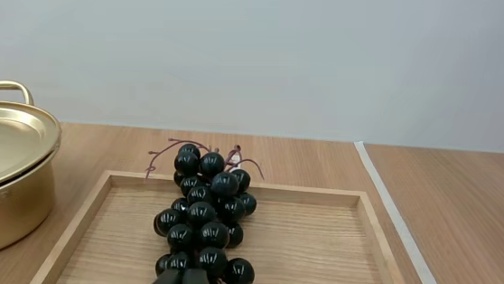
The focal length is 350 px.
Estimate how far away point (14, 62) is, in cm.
44.5
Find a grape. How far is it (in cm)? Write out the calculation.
Position in the image: (204, 219)
Edges: (187, 220), (212, 207)
Size in pixels = sqrt((212 - 187)**2 + (220 - 207)**2) = 28 px
Actual size ~ 2.0 cm
Depth = focal length * actual size / size in pixels = 350 * 2.0 / 28 = 25.0 cm
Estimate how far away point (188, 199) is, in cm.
27.6
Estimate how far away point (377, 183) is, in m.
0.40
